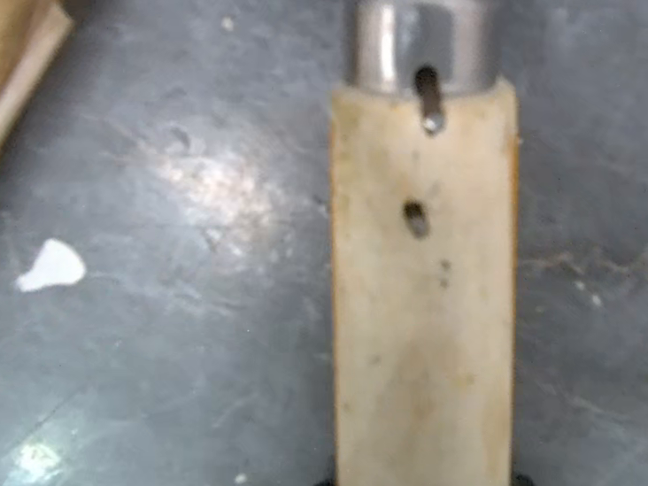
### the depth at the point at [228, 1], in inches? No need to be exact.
3in

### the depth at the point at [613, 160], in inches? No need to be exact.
3in

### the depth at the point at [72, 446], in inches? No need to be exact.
4in

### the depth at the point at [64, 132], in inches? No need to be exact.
3in

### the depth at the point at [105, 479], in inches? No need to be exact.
4in

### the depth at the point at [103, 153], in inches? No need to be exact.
3in

